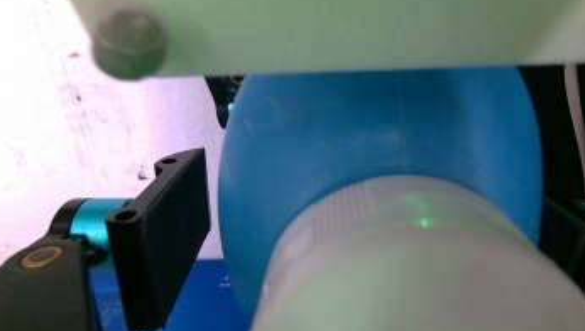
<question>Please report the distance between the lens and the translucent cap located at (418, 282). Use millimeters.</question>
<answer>53 millimeters.</answer>
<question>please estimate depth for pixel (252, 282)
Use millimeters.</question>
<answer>81 millimeters.</answer>
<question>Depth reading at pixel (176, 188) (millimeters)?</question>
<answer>102 millimeters.</answer>
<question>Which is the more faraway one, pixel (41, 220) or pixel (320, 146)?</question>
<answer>Pixel (41, 220).</answer>
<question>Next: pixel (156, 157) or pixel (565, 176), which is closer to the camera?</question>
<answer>Pixel (156, 157).</answer>
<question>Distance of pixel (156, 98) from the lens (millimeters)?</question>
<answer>281 millimeters.</answer>
